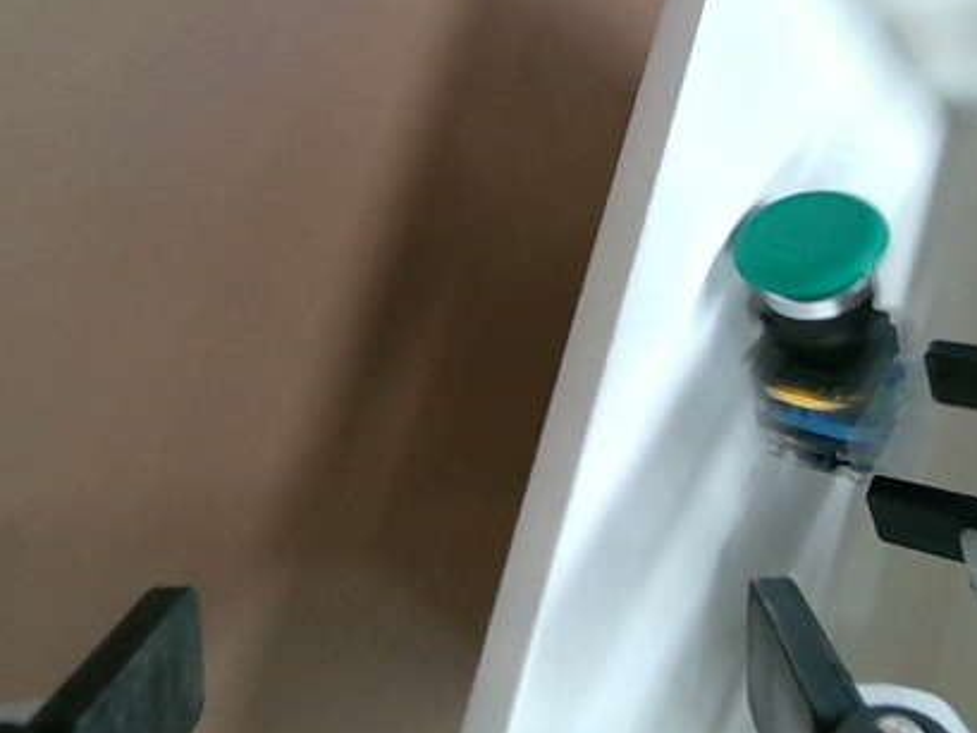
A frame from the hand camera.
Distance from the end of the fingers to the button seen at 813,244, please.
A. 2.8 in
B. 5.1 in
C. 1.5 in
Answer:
B. 5.1 in
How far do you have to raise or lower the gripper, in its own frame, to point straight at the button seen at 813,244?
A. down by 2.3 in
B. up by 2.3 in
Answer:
B. up by 2.3 in
